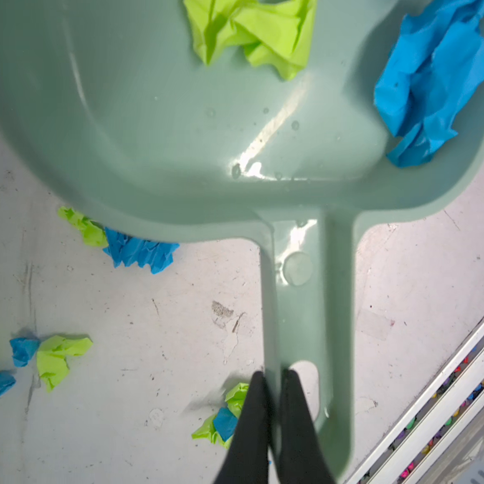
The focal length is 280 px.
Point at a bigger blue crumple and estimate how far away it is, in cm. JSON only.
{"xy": [434, 78], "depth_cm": 9.2}
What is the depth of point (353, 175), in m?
0.11
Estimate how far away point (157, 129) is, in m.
0.09
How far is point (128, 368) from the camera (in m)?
0.23
